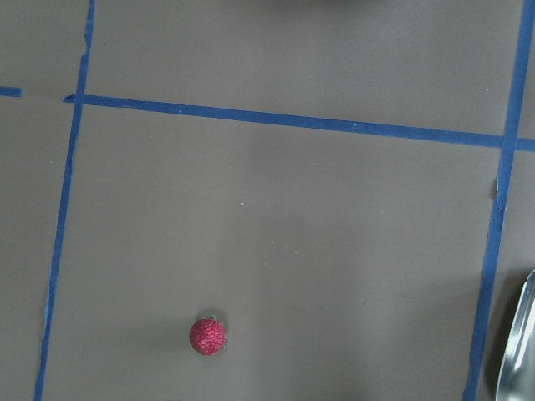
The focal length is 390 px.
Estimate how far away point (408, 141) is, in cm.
33.0
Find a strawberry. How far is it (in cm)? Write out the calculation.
Location: (206, 333)
Edge pixels: (194, 349), (220, 323)
Size in the image = √((220 - 194)² + (349 - 323)²) = 37 px
Actual size ≈ 3.1 cm
Depth = focal length · actual size / size in the image = 390 · 3.1 / 37 = 32.7 cm
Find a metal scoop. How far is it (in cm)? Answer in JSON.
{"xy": [517, 372], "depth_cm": 29.4}
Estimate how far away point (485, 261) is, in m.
0.316
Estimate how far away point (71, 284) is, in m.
0.395
